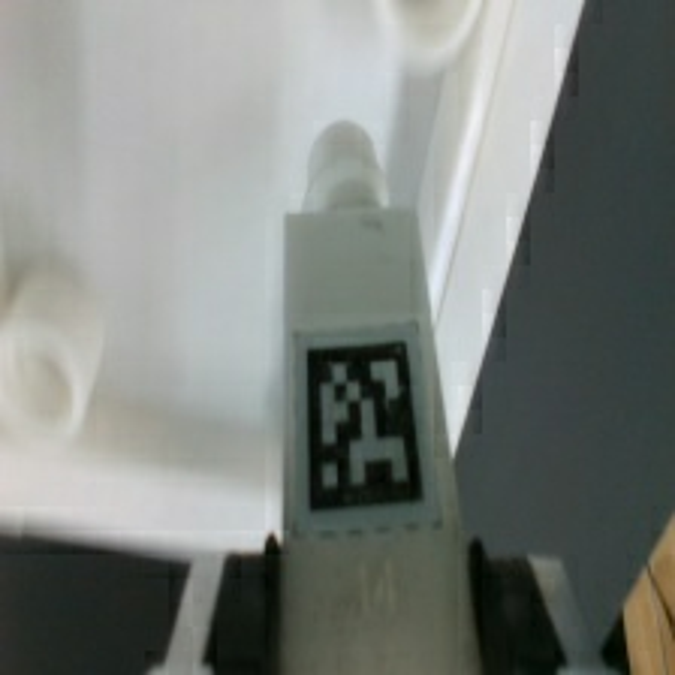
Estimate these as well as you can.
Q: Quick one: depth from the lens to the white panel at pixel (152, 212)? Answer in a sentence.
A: The image puts the white panel at pixel (152, 212) at a depth of 0.186 metres.
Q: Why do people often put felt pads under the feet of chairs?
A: Felt pads help keep chairs from scratching the floor and make them quieter to move.
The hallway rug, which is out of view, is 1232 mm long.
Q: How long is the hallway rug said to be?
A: 1232 mm
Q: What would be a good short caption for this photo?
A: Gripper holding a tagged white furniture part
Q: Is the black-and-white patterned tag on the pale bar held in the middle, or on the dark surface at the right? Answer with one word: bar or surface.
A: Bar
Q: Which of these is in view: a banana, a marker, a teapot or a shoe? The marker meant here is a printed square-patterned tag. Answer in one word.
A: Marker
